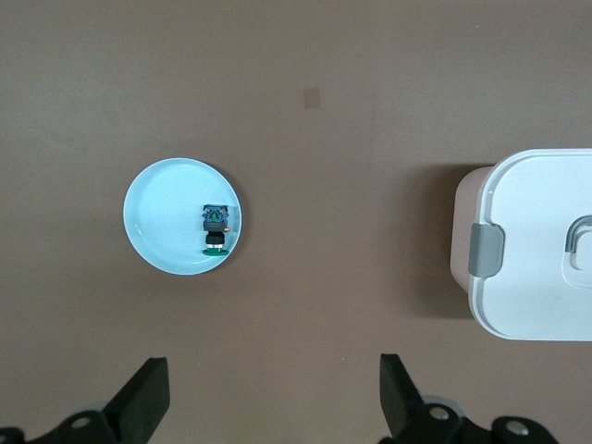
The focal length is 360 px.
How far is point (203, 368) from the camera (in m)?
0.621
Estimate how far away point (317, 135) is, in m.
0.552
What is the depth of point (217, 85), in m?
0.539
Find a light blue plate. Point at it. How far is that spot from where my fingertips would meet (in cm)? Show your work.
Where the fingertips would meet: pixel (276, 361), depth ≈ 16.4 cm
Light blue plate: pixel (167, 196), depth ≈ 56.6 cm
Ahead = object depth - fingertip depth = 56.6 - 16.4 = 40.2 cm
Right of the fingertips ≈ -19.7 cm
Down from the fingertips ≈ -10.9 cm
Total distance = sqrt(ahead^2 + right^2 + down^2) = sqrt(40.2^2 + (-19.7)^2 + (-10.9)^2) = 46.1 cm
